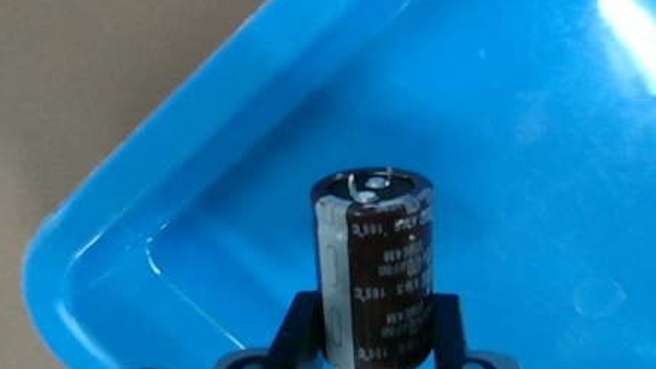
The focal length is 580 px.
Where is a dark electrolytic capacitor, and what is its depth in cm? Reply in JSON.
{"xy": [372, 212], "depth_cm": 13.3}
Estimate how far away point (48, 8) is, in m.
0.168
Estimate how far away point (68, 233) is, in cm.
15.4
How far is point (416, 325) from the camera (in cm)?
14.3
